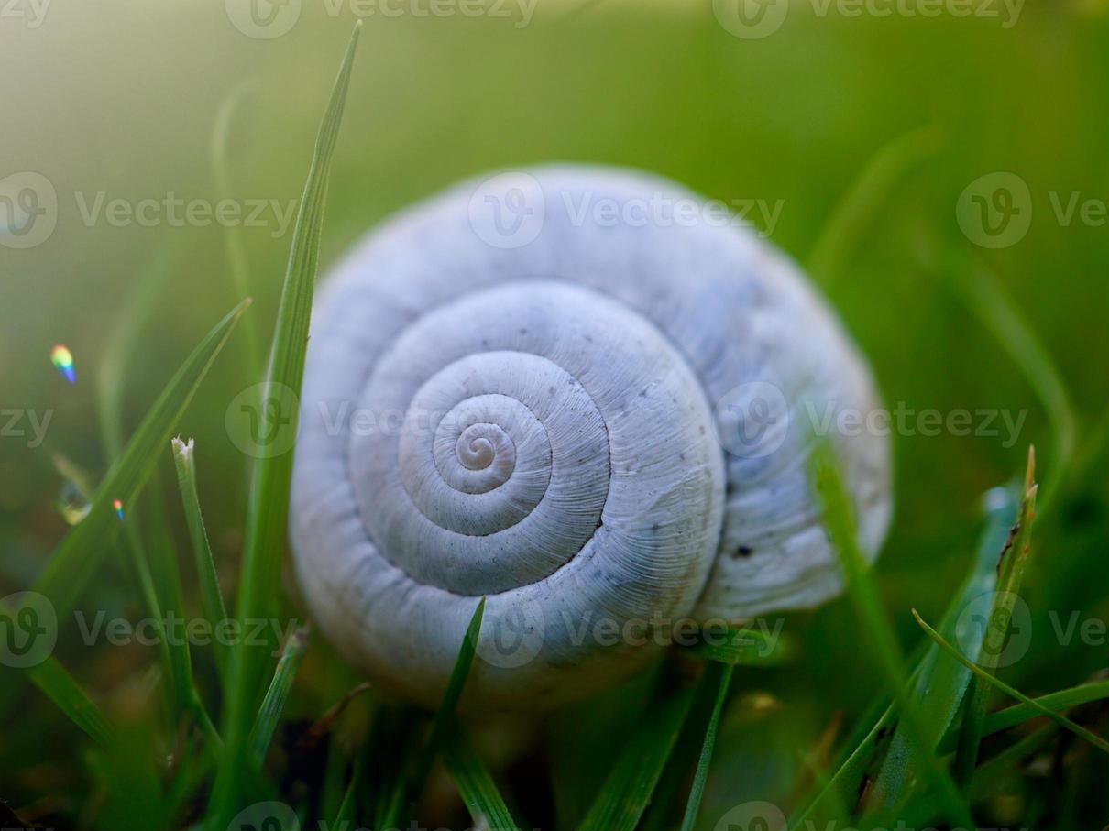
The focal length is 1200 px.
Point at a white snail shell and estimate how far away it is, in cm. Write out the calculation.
Pixel: (566, 433)
Endpoints: (291, 519), (857, 353)
Size in the image = √((857 − 291)² + (519 − 353)²) = 590 px
True size ≈ 1.8 cm
Distance from the camera = focal length × true size / size in the image = 1200 × 1.8 / 590 = 3.7 cm
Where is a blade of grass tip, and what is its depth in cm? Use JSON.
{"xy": [278, 467], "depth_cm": 3.4}
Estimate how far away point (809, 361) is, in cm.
4.0
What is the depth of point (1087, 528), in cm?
4.4
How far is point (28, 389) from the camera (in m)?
0.05
